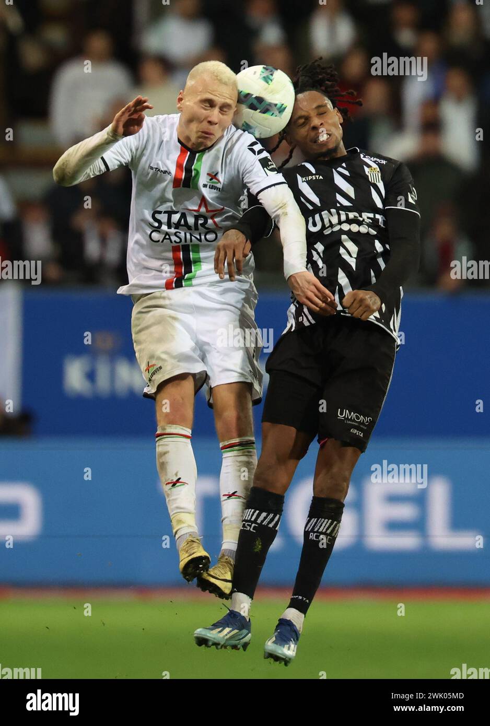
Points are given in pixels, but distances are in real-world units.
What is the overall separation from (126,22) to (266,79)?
20.4 feet

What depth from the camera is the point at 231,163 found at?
5449 mm

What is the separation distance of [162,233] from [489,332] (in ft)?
13.2

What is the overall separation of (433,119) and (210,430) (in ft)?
11.1

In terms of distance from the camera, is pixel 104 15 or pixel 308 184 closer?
pixel 308 184

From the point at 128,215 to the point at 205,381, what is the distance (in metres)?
4.27

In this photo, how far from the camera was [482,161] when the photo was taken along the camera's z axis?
1024 centimetres

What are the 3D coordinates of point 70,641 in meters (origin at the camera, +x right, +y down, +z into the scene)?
(-0.93, 1.50, 6.50)

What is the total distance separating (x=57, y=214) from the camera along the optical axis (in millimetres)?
9562

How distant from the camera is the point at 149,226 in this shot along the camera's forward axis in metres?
5.53

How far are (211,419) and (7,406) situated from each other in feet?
4.97

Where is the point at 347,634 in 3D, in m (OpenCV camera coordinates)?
(0.58, 1.55, 6.92)

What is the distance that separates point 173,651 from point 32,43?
6.89 meters

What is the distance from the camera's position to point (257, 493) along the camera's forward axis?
5.25m

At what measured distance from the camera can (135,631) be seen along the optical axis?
6.85 m

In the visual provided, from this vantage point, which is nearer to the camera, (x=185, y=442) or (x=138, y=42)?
(x=185, y=442)

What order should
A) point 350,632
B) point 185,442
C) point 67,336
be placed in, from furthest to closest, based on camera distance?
point 67,336, point 350,632, point 185,442

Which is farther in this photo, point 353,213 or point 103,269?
point 103,269

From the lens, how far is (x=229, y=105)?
5363 millimetres

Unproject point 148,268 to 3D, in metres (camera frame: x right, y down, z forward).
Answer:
(-0.45, -0.44, 5.59)

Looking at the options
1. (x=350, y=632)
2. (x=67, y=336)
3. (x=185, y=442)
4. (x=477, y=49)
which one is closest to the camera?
(x=185, y=442)

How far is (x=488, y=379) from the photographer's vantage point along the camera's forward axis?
29.3 ft

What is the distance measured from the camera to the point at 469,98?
10477 mm
